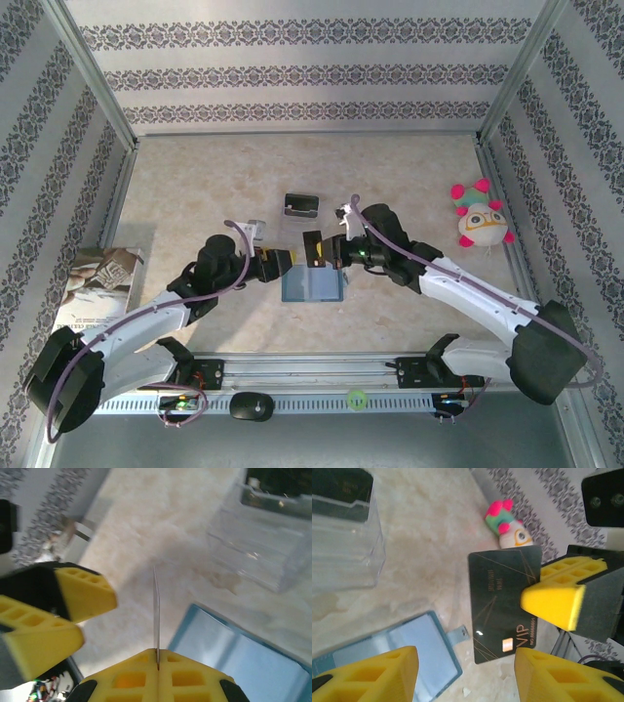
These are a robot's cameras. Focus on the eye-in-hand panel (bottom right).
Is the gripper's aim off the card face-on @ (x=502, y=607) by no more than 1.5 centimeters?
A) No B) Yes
A) No
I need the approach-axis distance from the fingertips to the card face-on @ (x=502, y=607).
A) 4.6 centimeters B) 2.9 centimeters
A) 4.6 centimeters
